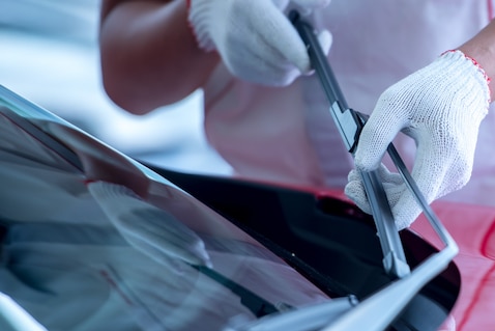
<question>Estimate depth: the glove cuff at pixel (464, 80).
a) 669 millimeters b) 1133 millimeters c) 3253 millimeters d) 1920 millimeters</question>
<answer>b</answer>
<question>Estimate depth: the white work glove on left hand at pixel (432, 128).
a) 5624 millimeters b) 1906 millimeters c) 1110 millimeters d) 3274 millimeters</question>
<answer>c</answer>
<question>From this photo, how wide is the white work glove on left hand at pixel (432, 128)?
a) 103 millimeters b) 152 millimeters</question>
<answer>a</answer>
